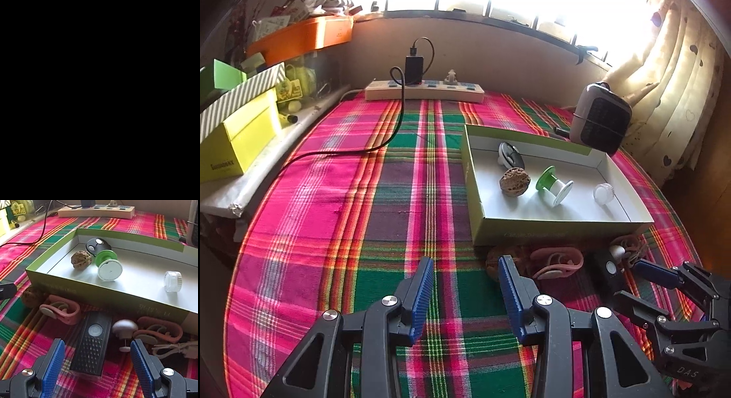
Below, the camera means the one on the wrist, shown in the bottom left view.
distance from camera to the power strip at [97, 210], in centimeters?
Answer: 41.2 cm
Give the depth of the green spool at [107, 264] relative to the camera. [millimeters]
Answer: 191 mm
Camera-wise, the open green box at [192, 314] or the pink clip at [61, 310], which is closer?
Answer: the open green box
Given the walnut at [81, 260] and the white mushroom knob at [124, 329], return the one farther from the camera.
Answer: the walnut
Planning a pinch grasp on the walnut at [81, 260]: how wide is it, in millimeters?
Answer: 30 mm
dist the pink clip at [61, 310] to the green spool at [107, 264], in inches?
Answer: 3.2 in
